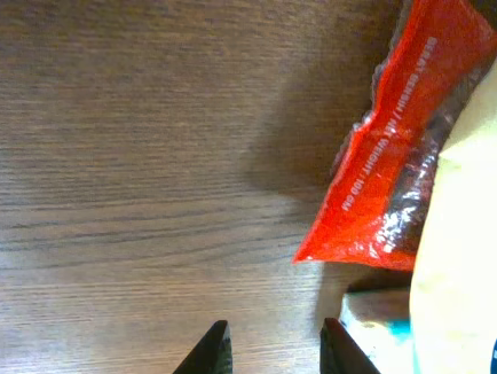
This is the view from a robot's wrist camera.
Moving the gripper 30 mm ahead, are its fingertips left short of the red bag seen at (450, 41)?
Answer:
Yep.
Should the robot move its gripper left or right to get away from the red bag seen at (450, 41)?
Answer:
Left.
